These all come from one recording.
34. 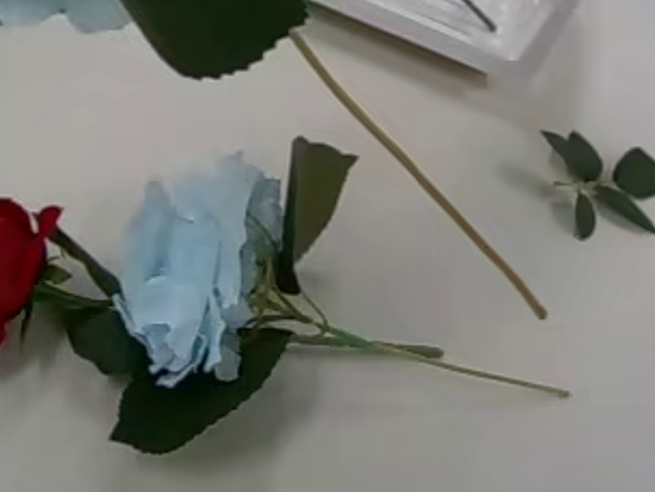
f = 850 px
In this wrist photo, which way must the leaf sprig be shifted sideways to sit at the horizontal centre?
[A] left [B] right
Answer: [A] left
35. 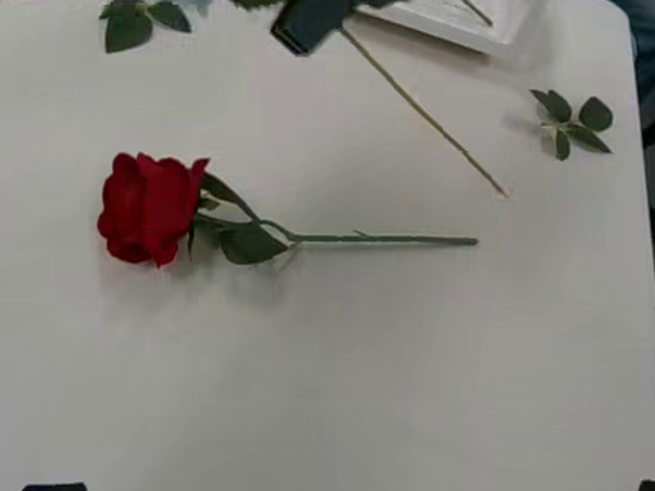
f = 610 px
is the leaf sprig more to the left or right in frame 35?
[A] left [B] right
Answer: [B] right
